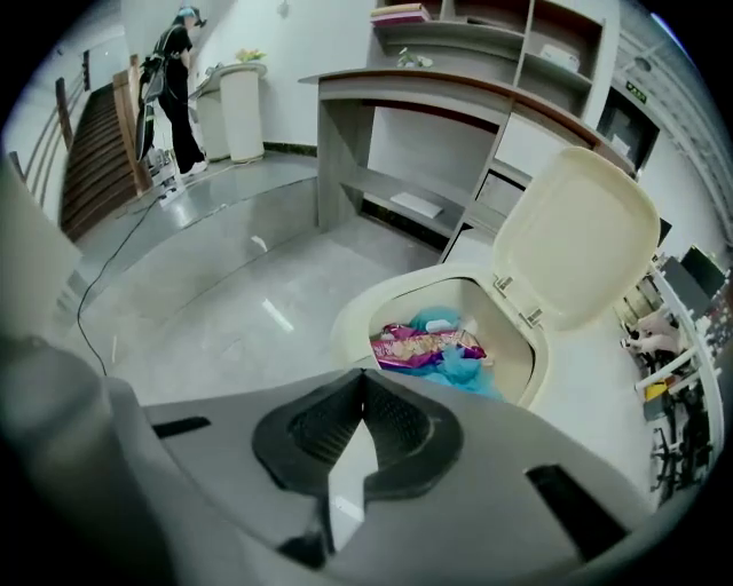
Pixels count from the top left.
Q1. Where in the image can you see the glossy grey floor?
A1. (218, 309)

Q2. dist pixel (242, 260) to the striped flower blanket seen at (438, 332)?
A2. no striped flower blanket in this image

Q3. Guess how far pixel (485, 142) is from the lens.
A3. roughly 0.526 m

